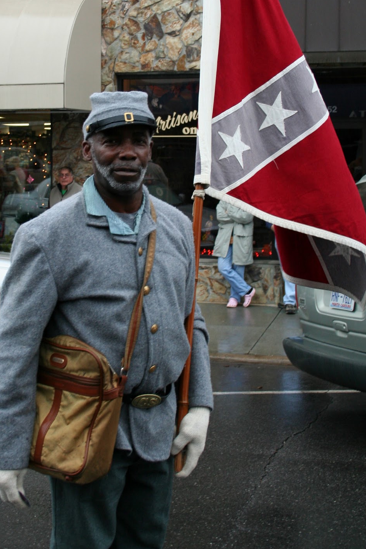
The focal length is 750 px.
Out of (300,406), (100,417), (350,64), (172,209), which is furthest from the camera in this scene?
(350,64)

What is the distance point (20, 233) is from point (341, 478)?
3112 mm

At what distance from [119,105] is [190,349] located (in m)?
0.83

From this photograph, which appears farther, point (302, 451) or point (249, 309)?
point (249, 309)

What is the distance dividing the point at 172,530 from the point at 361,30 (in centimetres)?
843

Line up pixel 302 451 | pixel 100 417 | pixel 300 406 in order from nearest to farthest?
pixel 100 417, pixel 302 451, pixel 300 406

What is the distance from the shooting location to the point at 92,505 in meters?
2.31

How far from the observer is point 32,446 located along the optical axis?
7.32 feet

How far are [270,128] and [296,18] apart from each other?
26.8 ft

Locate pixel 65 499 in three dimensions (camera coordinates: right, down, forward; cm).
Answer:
(-36, 69, 231)

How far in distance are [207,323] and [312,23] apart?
4.44 meters

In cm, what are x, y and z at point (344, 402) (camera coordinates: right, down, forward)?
(138, 109, 645)

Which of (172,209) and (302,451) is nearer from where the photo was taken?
(172,209)

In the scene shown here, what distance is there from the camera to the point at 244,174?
2.99 m

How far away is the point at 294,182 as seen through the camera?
10.1ft

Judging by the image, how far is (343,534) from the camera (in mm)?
3881

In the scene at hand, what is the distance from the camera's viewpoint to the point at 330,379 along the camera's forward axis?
5515 mm

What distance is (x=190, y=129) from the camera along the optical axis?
1153 centimetres

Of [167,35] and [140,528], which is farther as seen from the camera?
[167,35]

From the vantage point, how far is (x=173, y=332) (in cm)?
239

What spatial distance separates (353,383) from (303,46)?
6.65m

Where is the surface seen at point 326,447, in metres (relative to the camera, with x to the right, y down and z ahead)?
(0.99, 1.19, 5.22)

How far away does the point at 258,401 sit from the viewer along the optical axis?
6436mm
